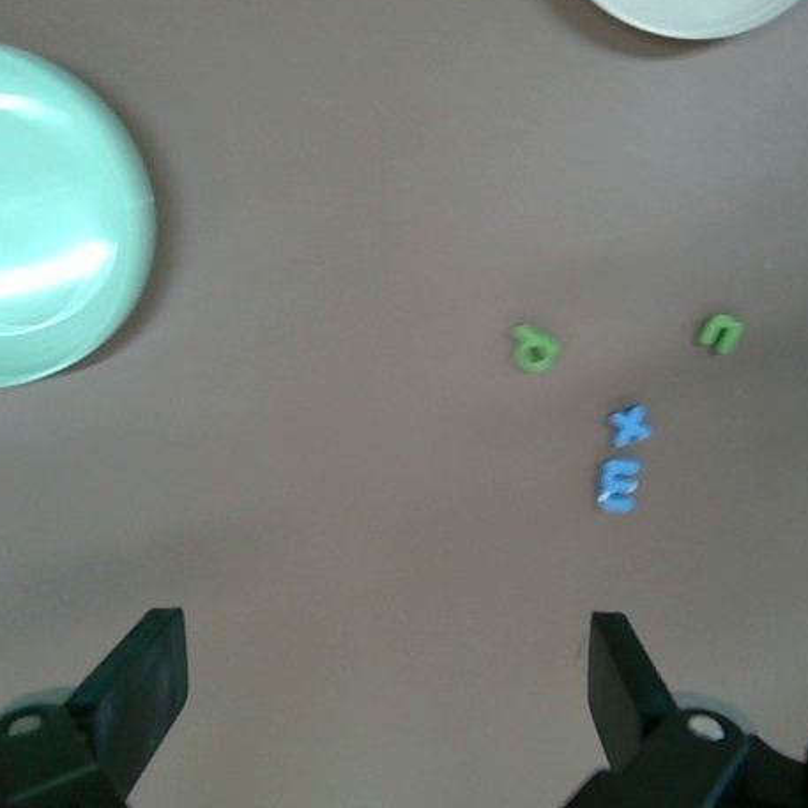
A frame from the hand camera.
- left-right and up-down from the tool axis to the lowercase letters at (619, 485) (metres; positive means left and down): (-0.14, 0.03)
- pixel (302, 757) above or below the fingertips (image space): below
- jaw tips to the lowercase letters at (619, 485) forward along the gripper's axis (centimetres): 32
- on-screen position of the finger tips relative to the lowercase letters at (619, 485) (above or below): below
